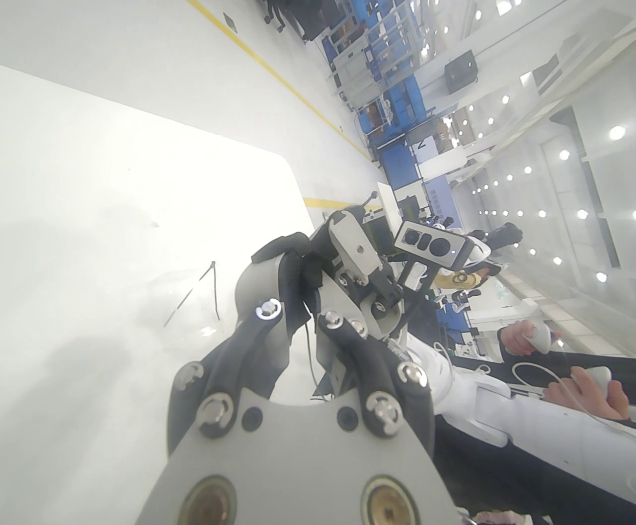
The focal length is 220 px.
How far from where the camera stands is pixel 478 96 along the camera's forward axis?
17.539 ft

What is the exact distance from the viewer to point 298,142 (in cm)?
250.9

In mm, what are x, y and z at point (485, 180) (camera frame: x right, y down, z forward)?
(5569, -2488, 6875)

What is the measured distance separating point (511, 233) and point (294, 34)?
3.979 meters

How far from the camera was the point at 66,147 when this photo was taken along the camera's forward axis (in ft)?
0.847

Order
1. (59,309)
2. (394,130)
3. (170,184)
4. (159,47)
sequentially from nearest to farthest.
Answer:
1. (59,309)
2. (170,184)
3. (159,47)
4. (394,130)

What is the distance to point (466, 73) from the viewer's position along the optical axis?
5.070 meters

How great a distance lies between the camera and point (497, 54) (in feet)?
15.969

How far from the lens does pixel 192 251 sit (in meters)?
0.351

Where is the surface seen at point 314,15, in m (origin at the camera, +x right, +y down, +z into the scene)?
(0.131, -3.623, 3.265)

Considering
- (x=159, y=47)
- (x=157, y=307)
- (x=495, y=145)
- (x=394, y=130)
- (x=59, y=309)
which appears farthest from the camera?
(x=495, y=145)

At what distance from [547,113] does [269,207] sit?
8.832 m

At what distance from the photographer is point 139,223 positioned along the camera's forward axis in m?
0.299

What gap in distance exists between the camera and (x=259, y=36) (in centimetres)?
236.4

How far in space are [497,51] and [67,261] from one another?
7.878 m

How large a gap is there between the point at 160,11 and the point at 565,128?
337.04 inches

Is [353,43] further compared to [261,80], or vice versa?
[353,43]

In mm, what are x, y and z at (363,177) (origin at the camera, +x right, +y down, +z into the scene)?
(1184, -1709, 4547)

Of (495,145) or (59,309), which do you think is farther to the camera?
(495,145)

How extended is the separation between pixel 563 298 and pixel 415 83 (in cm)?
681.8

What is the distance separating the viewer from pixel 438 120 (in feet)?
18.538

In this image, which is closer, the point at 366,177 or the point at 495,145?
the point at 366,177

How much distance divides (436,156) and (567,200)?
11.186 ft
